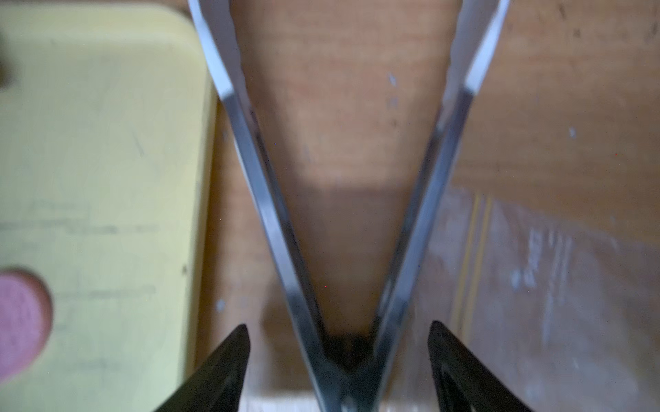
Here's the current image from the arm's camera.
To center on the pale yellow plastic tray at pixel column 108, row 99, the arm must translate left.
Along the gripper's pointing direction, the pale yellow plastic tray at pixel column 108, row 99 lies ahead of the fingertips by 0.06 metres.
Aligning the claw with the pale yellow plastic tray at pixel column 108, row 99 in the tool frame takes 0.12 metres left and 0.08 metres up.
